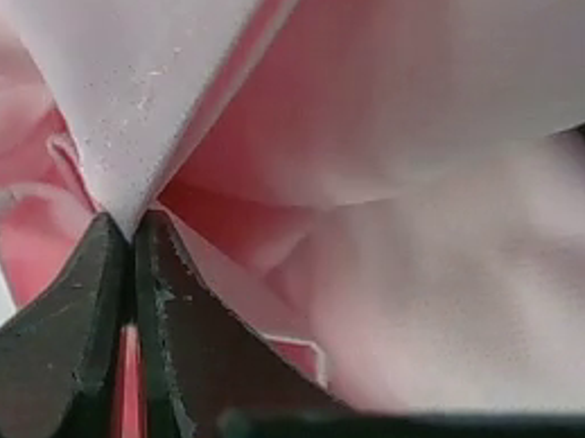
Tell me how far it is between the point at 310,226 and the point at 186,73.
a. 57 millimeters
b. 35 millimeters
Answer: a
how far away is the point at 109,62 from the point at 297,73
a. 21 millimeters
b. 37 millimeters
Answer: b
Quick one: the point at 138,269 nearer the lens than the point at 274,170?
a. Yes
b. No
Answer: a
